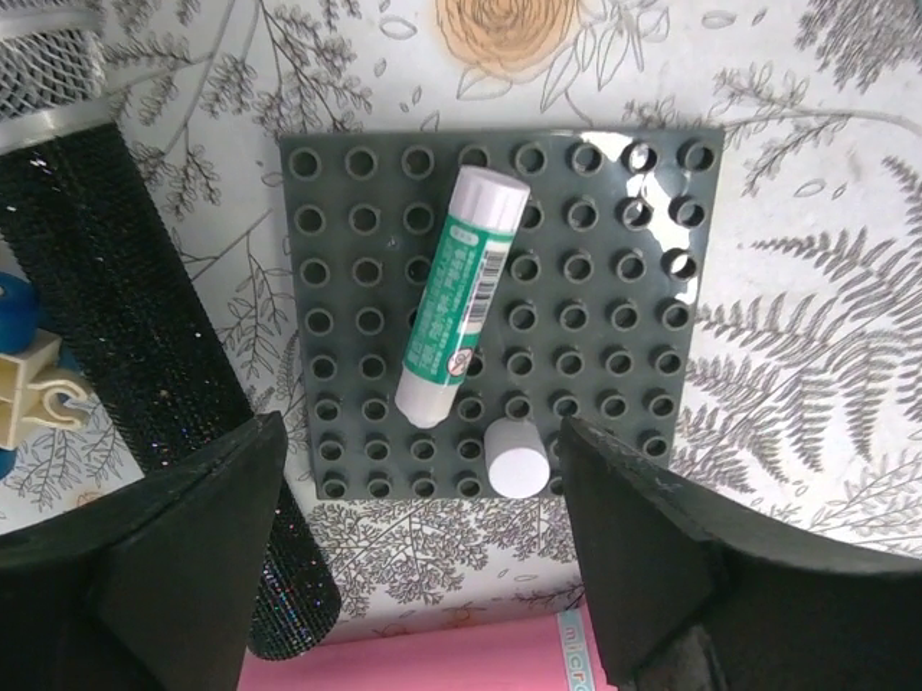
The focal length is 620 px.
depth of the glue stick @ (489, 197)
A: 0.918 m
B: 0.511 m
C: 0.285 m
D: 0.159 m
D
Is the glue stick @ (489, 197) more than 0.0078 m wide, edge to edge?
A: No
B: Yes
B
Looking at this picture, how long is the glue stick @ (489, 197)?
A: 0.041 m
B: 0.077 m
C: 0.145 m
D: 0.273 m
B
